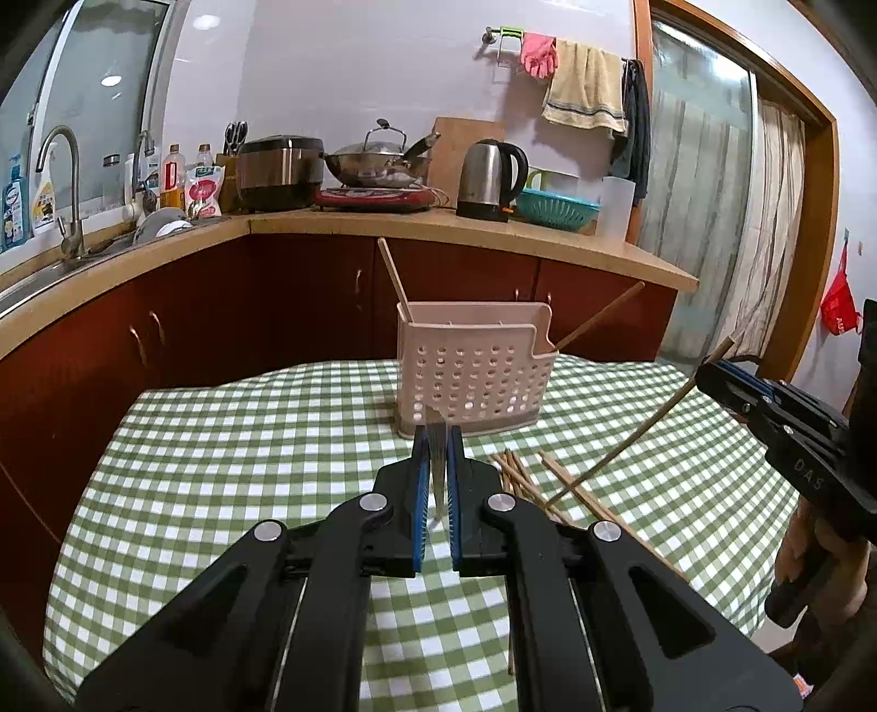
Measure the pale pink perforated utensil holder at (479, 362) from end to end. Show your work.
Physical span ~ 15.4 cm
Edges: (476, 302), (476, 433)
Span in pixels = 433 - 302 = 131 px
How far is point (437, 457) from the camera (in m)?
0.109
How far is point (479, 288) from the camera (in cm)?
73.8
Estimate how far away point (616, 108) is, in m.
0.817
